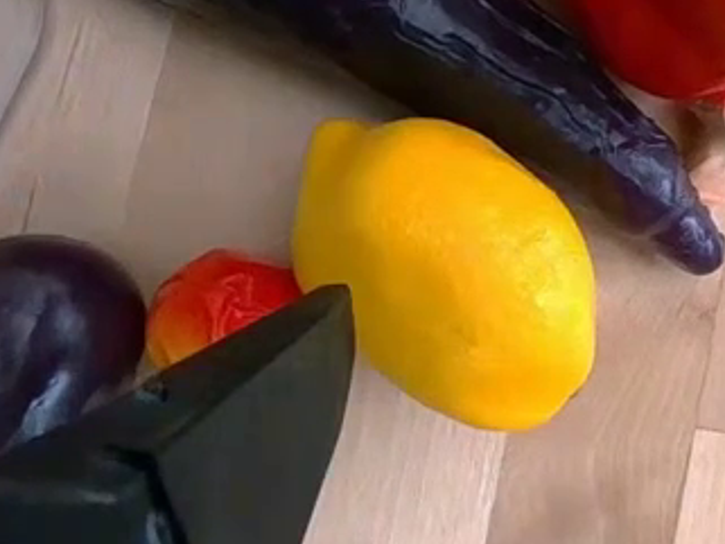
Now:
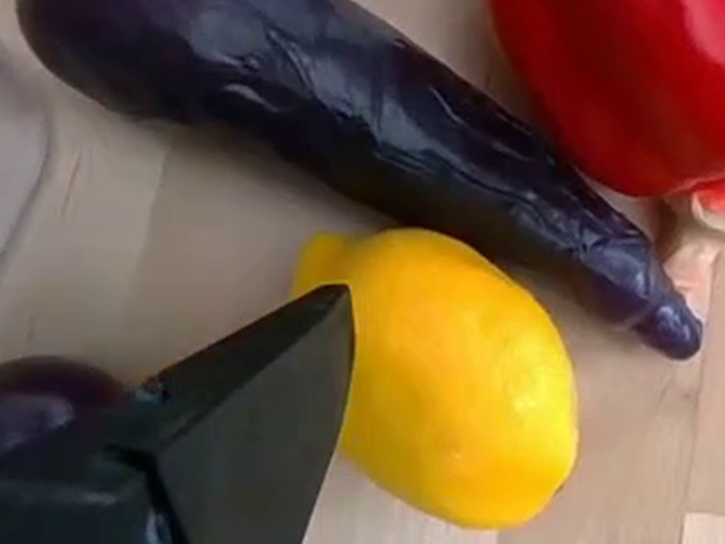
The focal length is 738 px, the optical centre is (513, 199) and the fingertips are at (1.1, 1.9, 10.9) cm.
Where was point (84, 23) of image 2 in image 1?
out of view
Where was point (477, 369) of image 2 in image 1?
[496, 265]
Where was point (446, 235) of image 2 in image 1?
[466, 127]
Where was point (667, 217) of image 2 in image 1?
[695, 126]
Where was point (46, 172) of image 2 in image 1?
[42, 45]
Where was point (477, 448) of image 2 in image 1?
[494, 344]
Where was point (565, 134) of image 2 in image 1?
[596, 29]
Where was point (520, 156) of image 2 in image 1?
[549, 48]
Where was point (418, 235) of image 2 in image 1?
[437, 125]
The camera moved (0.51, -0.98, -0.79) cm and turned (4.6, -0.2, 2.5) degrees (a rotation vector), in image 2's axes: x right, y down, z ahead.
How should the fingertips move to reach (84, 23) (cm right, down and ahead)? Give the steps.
In image 1: out of view, so can't triangulate
Depth by eye: about 14.1 cm
Right of the camera = (x - centre x) * depth / focal length = (84 - 513) * 14.1 / 738 = -8.2 cm
Down from the camera = (y - centre y) * depth / focal length = (23 - 199) * 14.1 / 738 = -3.4 cm
Offset = (right, down, depth) - fingertips = (-8.2, -3.4, 14.1) - (1.1, 1.9, 10.9) = (-9.3, -5.3, 3.2) cm
If I closed now, would that point be between the fingertips? no
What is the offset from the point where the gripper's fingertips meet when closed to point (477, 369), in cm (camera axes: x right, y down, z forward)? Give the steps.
In image 1: (496, 265)
Lens distortion: small
Corrected for the turn = (496, 265) rotated by (-4.6, 0.2, -2.5) degrees = (503, 326)
Disparity in y = 326 - 369 = -43 px
Pixels from centre = 326 - 199 = 127 px
Depth = (focal length * move down - pixels from centre * move ahead) / disparity = (738 * (-0.98) - 127 * (-0.79)) / (-43) = (-723.24 - (-100.33)) / (-43) = -622.91 / (-43) = 14.5 cm
Right of the camera = (x - centre x) * depth / focal length = (477 - 513) * 14.5 / 738 = -0.7 cm
Down from the camera = (y - centre y) * depth / focal length = (369 - 199) * 14.5 / 738 = 3.3 cm
Offset = (right, down, depth) - fingertips = (-0.7, 3.3, 14.5) - (1.1, 1.9, 10.9) = (-1.8, 1.4, 3.6) cm
If I closed now, would that point be between the fingertips? no
